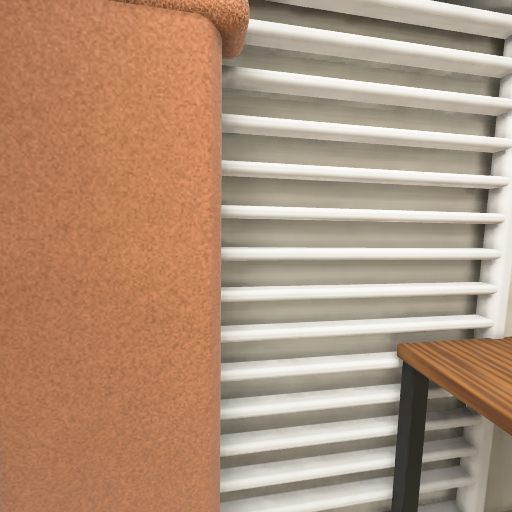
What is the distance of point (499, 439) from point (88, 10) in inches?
77.34

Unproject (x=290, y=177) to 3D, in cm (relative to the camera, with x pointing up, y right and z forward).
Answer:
(23.6, 10.4, 83.9)

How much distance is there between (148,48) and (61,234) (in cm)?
42.4

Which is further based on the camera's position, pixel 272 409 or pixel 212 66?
pixel 272 409

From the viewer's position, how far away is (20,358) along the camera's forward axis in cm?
59.6

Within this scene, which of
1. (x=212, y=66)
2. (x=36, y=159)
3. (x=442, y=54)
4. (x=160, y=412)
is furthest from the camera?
(x=442, y=54)

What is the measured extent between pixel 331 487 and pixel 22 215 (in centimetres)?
126.9

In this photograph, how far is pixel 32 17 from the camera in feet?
1.752

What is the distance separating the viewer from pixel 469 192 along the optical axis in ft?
3.377

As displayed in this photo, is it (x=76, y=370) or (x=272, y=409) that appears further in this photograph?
(x=272, y=409)

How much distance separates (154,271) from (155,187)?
184 mm

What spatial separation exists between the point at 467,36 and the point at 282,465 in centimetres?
160.5

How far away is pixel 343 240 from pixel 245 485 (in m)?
0.860

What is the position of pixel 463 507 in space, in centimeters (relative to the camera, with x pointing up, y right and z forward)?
(-99.1, 81.8, 110.0)

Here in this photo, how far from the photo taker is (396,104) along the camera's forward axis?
897mm

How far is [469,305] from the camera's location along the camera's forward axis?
108.4 centimetres

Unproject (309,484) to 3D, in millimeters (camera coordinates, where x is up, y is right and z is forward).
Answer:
(-857, 201, 1047)

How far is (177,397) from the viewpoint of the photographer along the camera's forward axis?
66.5 centimetres

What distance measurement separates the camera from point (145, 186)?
60.2 centimetres

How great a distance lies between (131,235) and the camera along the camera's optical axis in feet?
1.993

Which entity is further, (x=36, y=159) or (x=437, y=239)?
(x=437, y=239)

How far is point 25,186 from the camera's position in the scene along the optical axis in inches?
22.15

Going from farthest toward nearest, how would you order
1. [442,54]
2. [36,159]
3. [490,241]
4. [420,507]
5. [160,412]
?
[420,507] > [490,241] > [442,54] > [160,412] > [36,159]
